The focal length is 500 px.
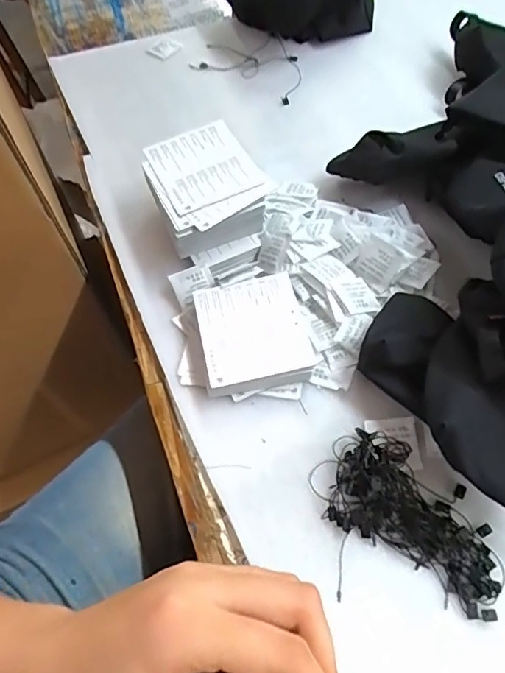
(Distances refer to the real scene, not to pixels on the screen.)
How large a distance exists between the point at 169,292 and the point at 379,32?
52.8 centimetres

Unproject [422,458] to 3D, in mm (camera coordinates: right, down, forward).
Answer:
(134, 95, 391)

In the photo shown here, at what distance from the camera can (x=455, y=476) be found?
1.263ft

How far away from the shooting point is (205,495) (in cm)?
39.9

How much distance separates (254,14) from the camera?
0.740 meters

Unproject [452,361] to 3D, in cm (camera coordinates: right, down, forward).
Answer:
(15.1, 1.9, 37.8)

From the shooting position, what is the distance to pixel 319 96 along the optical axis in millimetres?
682

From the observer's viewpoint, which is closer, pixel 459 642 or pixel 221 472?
pixel 459 642

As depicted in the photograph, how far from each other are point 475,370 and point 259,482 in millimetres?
184

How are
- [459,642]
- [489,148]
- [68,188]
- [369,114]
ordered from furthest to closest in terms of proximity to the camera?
1. [68,188]
2. [369,114]
3. [489,148]
4. [459,642]

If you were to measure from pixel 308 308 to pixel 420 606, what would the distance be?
25.9 cm

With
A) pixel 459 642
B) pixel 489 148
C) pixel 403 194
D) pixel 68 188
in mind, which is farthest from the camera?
pixel 68 188

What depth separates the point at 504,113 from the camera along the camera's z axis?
1.560ft

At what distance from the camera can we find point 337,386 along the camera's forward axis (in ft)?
1.412

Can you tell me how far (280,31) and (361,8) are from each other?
0.118 metres

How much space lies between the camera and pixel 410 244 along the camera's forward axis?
0.487 metres

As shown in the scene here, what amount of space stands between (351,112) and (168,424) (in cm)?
49.0

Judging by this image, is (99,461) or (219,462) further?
(99,461)

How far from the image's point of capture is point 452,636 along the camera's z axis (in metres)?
0.331

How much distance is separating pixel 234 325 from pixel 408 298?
6.17 inches

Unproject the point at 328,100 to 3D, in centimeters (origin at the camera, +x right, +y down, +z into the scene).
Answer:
(10.3, -32.0, 67.7)

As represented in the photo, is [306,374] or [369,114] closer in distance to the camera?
[306,374]

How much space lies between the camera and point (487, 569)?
0.349 metres
